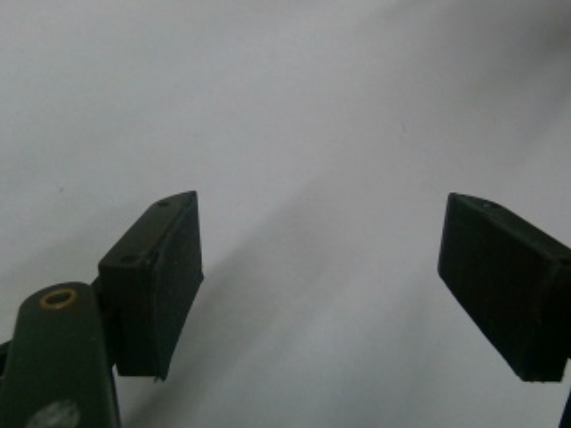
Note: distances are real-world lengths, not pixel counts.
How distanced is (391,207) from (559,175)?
112 mm

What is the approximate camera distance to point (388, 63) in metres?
0.214

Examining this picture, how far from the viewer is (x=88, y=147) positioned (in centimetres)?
14.4

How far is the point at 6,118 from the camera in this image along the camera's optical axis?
0.462 ft

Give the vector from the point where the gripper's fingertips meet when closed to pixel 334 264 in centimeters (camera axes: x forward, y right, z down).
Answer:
(3.8, 1.0, 1.8)

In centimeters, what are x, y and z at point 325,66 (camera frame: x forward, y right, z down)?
(19.9, 2.1, -7.6)

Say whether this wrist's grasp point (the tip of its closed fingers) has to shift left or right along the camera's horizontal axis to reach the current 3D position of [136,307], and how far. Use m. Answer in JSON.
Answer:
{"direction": "left", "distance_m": 0.035}

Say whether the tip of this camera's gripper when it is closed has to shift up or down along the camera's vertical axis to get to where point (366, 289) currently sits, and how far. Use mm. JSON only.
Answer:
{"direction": "down", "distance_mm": 27}

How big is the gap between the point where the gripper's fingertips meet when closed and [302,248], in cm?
3.9

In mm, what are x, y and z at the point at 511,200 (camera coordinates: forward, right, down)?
(192, 112, -7)

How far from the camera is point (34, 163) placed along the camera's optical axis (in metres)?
0.136

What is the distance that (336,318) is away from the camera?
0.140 m

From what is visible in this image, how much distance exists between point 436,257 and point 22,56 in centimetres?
18.9

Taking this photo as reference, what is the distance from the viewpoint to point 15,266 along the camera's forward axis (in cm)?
12.0

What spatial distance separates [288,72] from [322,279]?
105 millimetres

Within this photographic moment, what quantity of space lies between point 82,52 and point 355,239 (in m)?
0.140

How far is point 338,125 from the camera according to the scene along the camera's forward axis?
7.21 inches

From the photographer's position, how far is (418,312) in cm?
15.0

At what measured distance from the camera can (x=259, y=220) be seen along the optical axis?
0.150 meters

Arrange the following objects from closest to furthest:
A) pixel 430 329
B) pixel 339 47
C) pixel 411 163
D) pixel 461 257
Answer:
pixel 461 257
pixel 430 329
pixel 411 163
pixel 339 47

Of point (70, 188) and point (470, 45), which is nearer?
point (70, 188)

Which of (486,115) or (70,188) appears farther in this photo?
(486,115)

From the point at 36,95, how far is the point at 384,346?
0.534ft

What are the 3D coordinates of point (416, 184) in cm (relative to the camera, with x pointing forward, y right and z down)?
(18.0, 6.1, -1.4)

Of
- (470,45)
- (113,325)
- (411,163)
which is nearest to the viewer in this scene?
(113,325)

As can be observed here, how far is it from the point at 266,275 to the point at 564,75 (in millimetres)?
254

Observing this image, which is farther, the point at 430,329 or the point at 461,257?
the point at 430,329
